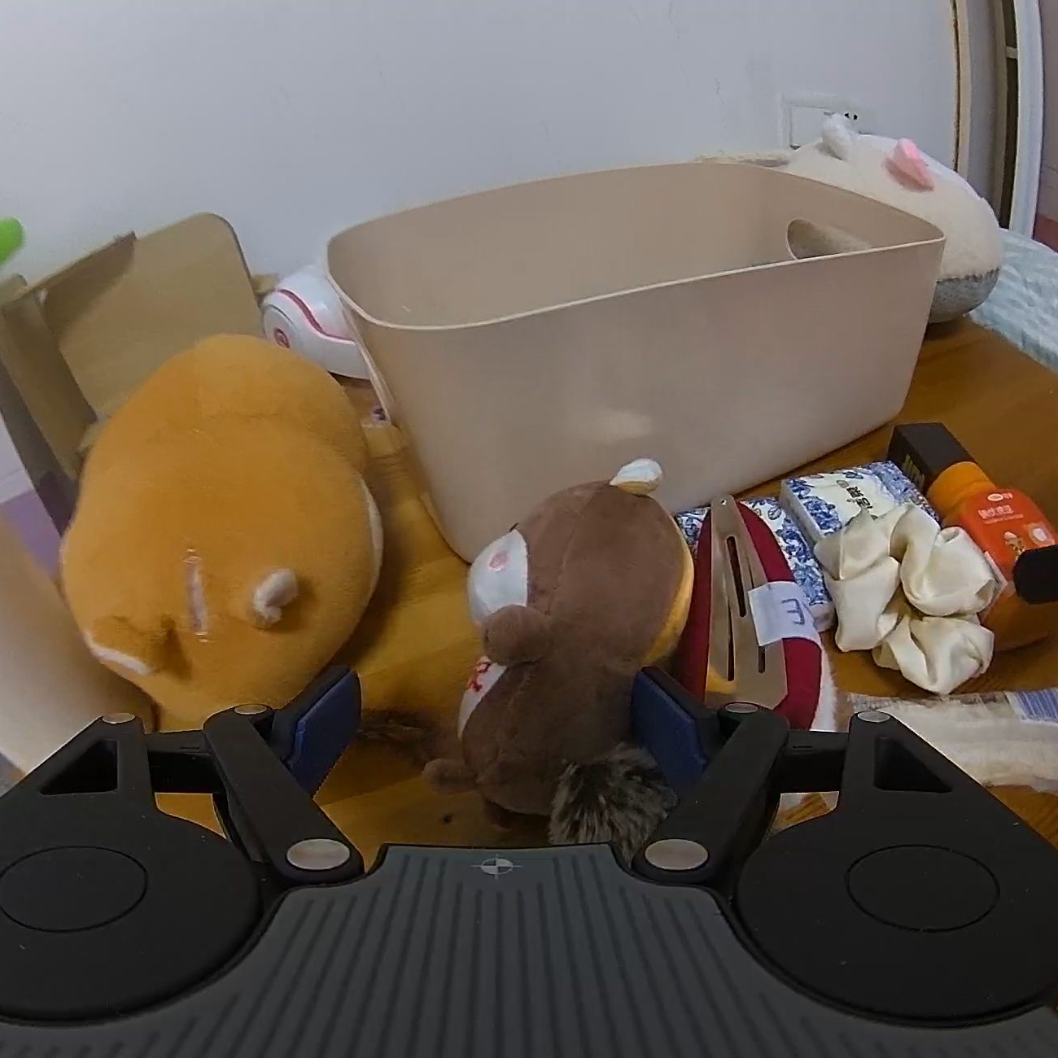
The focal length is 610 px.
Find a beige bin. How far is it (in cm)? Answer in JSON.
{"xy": [551, 332], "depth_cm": 16.9}
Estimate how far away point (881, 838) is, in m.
0.06
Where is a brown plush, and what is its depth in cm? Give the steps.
Position in the image: (579, 596)
Edges: (527, 814), (603, 483)
Size in pixels = sqrt((603 - 527)^2 + (814 - 483)^2) = 340 px
Actual size ≈ 9.5 cm
Distance from the camera = focal length * actual size / size in pixels = 610 * 9.5 / 340 = 17.0 cm
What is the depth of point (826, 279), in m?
0.19
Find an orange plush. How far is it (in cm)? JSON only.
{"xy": [221, 548], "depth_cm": 16.3}
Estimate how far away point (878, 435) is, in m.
0.29
